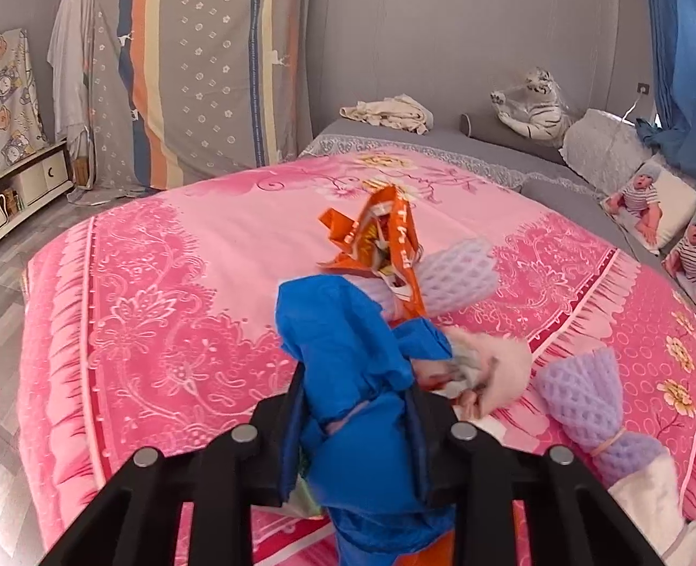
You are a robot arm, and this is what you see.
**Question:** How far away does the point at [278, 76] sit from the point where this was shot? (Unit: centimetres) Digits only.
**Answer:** 153.4

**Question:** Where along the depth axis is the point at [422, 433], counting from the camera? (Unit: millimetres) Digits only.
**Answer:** 76

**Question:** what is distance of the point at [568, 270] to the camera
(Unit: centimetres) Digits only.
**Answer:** 33.5

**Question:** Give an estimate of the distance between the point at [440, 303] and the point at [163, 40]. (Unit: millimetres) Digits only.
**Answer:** 2249

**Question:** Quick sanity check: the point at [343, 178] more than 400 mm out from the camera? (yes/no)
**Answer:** Yes

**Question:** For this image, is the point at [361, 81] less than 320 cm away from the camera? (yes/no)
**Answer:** Yes

